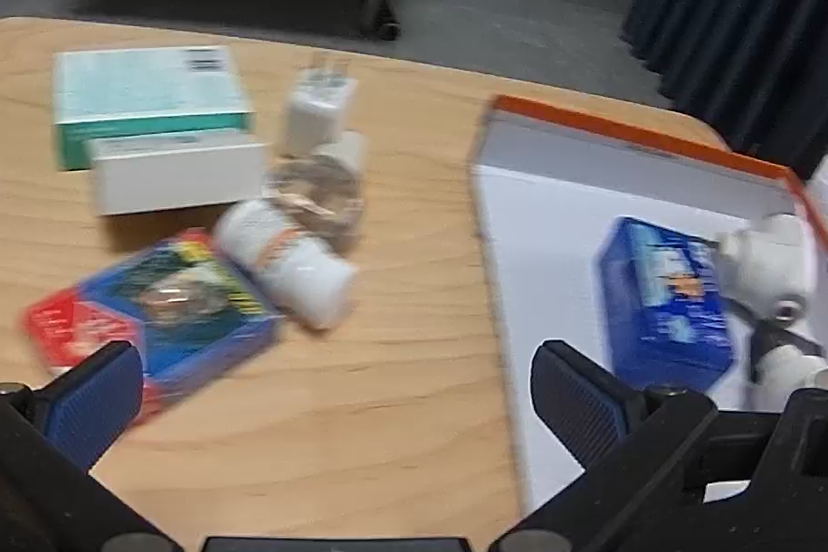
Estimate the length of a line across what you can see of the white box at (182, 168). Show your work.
Physical size ≈ 7.7 cm
Opposite edges: (91, 178), (267, 160)
Size in the image = √((267 - 91)² + (178 - 160)²) = 177 px
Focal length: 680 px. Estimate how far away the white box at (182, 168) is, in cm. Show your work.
Distance = focal length × physical size / size in the image = 680 × 7.7 / 177 = 29.6 cm
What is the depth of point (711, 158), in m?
0.390
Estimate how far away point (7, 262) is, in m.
0.276
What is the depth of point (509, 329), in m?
0.306
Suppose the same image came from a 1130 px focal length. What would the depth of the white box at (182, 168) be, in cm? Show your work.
Distance = focal length × physical size / size in the image = 1130 × 7.7 / 177 = 49.2 cm
